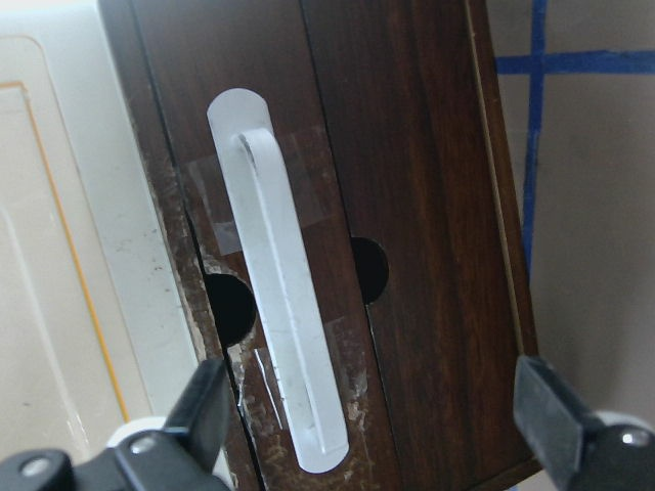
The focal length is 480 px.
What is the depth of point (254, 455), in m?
0.253
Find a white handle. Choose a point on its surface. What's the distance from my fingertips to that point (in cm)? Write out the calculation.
Where the fingertips would meet: at (370, 360), depth ≈ 15.9 cm
White handle: at (251, 159), depth ≈ 20.7 cm
Forward = object depth − fingertip depth = 20.7 − 15.9 = 4.8 cm
Right of the fingertips ≈ -4.8 cm
Down from the fingertips ≈ -7.5 cm
Total distance = √(forward² + right² + down²) = √(4.8² + (-4.8)² + (-7.5)²) = 10.1 cm
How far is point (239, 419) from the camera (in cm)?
24.6
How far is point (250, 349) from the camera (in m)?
0.245
